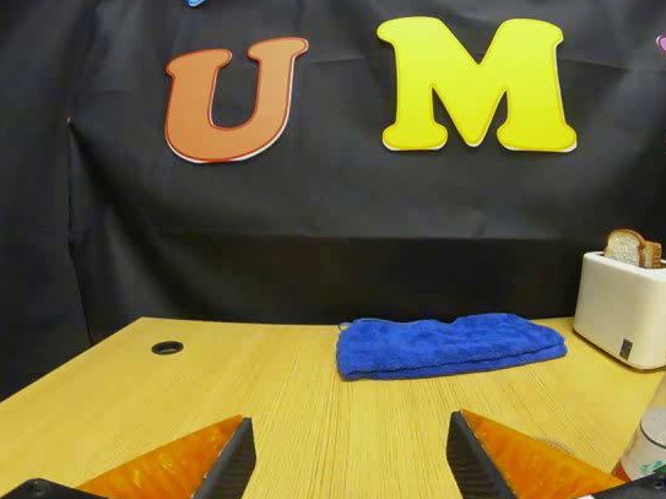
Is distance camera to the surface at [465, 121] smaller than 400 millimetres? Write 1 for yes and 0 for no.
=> 0
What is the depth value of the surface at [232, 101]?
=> About 69.4 centimetres.
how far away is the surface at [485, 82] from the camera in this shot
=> About 58.4 centimetres.
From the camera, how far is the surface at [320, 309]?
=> About 68.7 centimetres.
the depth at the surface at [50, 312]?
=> About 67.2 centimetres.
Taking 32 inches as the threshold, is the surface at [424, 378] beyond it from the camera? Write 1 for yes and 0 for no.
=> 0
